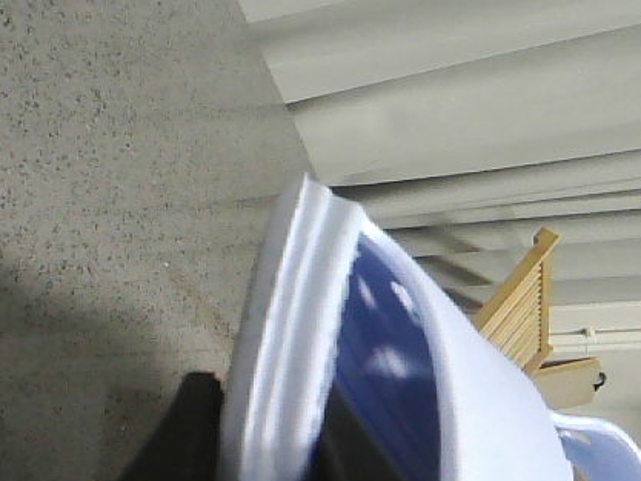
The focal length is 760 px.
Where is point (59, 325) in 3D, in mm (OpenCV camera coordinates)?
(-119, 39, 340)

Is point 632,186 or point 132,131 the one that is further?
point 632,186

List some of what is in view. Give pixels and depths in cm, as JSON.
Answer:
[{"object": "blue slippers", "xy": [443, 400], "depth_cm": 13.2}]

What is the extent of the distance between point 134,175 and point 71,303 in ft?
0.339

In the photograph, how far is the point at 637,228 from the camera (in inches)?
45.18

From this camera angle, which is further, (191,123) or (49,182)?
(191,123)

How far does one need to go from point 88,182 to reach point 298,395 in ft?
1.013

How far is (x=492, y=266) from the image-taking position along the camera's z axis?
1.250 m

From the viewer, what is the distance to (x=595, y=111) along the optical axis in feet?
2.790

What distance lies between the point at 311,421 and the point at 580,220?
1.087 metres

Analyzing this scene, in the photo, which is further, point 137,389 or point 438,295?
point 137,389

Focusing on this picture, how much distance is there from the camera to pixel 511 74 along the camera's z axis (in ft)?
2.575

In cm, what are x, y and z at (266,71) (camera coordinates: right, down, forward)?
(-5.3, -16.7, 74.1)

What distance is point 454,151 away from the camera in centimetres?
92.6

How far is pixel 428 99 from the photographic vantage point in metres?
0.815

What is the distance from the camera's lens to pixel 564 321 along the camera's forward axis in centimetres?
145.1

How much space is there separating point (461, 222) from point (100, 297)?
79.6 centimetres

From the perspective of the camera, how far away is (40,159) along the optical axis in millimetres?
336
